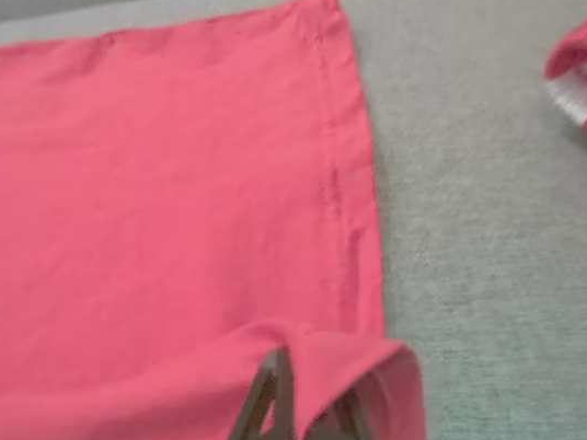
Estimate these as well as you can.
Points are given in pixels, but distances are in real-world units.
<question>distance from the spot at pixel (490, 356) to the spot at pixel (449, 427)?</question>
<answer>About 0.9 inches.</answer>
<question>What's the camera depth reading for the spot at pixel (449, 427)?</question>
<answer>About 5.0 inches.</answer>
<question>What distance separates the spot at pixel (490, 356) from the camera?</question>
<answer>About 5.5 inches.</answer>
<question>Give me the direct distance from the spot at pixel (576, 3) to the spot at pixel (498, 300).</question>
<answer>About 6.8 inches.</answer>
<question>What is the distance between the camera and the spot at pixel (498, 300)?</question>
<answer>About 5.9 inches.</answer>
